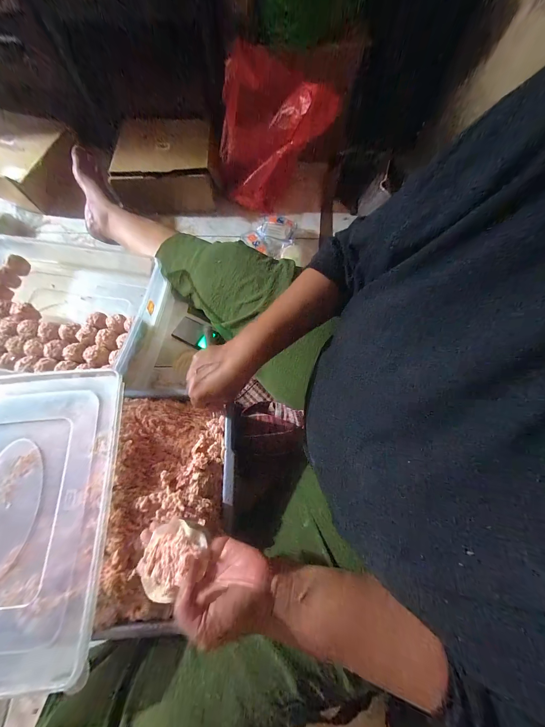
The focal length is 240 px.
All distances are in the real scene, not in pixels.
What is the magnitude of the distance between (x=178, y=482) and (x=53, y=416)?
21.6 cm

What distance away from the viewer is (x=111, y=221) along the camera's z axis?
600mm

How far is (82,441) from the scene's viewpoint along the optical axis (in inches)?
13.77

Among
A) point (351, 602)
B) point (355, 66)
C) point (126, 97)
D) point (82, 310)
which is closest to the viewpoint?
point (351, 602)

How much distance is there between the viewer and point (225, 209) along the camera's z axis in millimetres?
757

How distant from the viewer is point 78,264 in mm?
536

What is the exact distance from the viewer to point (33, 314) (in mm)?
490

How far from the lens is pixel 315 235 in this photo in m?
0.72

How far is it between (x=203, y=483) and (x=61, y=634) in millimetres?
211

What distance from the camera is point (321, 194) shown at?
0.72m

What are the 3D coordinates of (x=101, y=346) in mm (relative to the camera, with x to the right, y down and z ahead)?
(-322, -33, 449)

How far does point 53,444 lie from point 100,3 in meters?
0.92

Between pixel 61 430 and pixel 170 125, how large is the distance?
98.7 cm

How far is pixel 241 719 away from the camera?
0.853 ft

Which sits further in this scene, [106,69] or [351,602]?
[106,69]

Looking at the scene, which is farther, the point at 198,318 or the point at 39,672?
the point at 198,318

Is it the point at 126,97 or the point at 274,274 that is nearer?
the point at 274,274

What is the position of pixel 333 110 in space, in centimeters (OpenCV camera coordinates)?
(13.6, -56.3, 53.1)

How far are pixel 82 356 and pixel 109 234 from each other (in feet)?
1.22

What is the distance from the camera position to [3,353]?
17.10 inches

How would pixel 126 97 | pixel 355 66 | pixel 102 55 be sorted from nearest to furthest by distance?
pixel 355 66, pixel 102 55, pixel 126 97

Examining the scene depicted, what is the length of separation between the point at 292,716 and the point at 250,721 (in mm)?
46

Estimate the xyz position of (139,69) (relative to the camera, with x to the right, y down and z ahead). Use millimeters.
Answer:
(-354, -783, 637)
